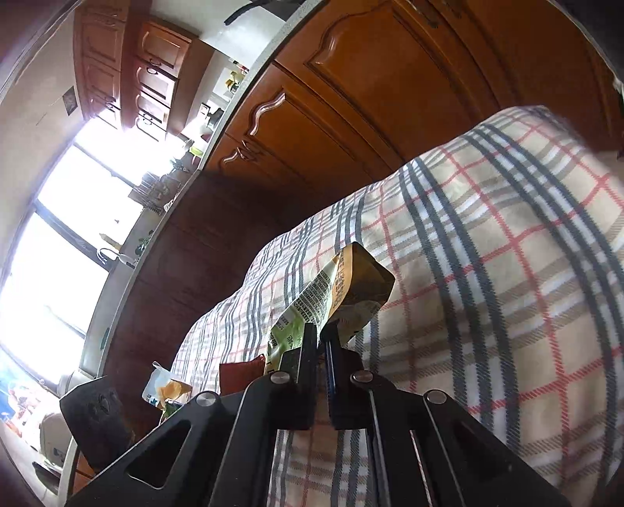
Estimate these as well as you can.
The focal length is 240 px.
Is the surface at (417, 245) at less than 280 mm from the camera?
Yes
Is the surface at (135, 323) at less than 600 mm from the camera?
No
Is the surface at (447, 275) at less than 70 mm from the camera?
No
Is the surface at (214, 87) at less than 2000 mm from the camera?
Yes
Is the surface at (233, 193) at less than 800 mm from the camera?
No
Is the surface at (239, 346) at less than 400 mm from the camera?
Yes
